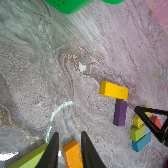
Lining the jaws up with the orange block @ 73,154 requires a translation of 1 centimetre right and 9 centimetres down.
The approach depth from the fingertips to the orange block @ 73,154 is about 3 centimetres.
